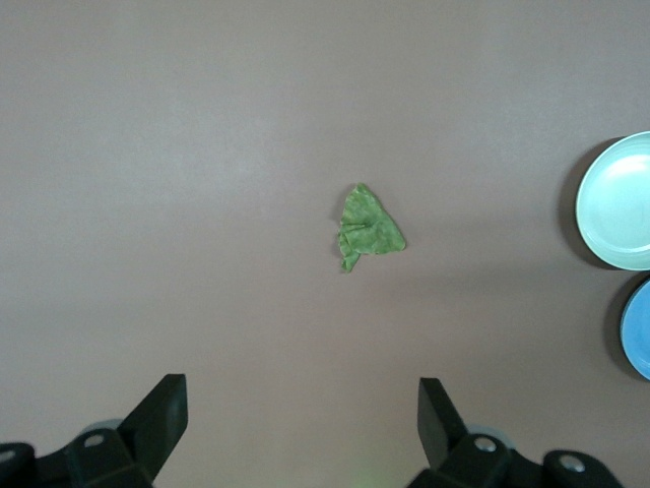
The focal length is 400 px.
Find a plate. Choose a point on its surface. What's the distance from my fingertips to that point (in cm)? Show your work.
Where the fingertips would meet: at (303, 397), depth ≈ 16.4 cm
Plate: at (612, 202), depth ≈ 57.3 cm
Ahead = object depth − fingertip depth = 57.3 − 16.4 = 40.9 cm
Right of the fingertips ≈ 42.8 cm
Down from the fingertips ≈ -12.9 cm
Straight-line distance = √(ahead² + right² + down²) = √(40.9² + 42.8² + (-12.9)²) = 60.6 cm
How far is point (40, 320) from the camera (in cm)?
63.1
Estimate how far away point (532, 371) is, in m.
0.625
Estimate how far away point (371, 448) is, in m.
0.652
